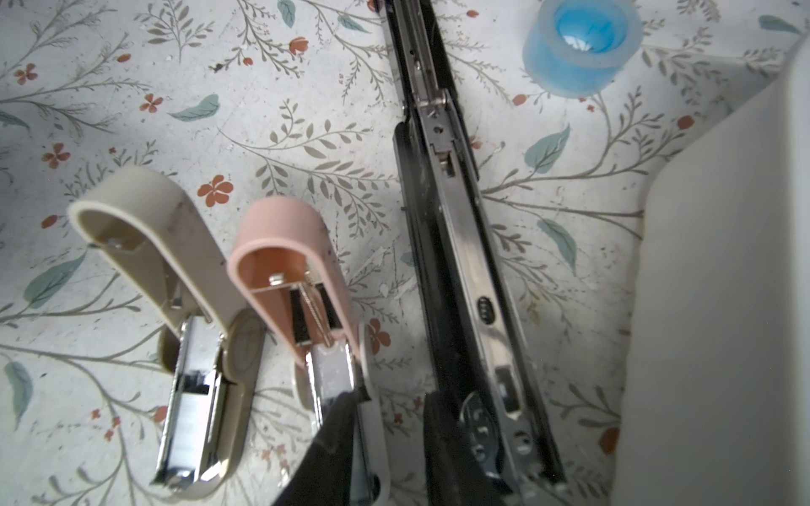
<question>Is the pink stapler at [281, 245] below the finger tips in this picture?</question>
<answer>No.</answer>
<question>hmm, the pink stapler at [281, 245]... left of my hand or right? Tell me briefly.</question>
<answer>Relative to the gripper, the pink stapler at [281, 245] is on the left.</answer>
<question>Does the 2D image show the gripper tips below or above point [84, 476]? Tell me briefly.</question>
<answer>In the 2D image, the gripper tips are above point [84, 476].</answer>
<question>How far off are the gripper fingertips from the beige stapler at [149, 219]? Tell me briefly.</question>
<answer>Distance from the claw tips to the beige stapler at [149, 219] is estimated at 85 millimeters.</answer>
